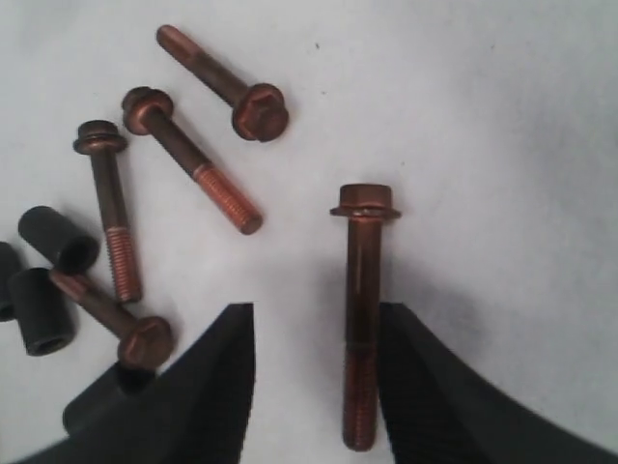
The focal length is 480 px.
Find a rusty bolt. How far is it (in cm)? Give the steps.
Position in the image: (99, 140)
Opposite edges: (93, 121), (141, 288)
Span in pixels = sqrt((141 - 93)^2 + (288 - 121)^2) = 174 px
True span: about 6.6 cm
Distance from the camera = focal length * true span / span in pixels = 480 * 6.6 / 174 = 18.2 cm
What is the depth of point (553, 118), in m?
0.122
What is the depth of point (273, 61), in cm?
16.4
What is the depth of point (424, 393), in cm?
7.9
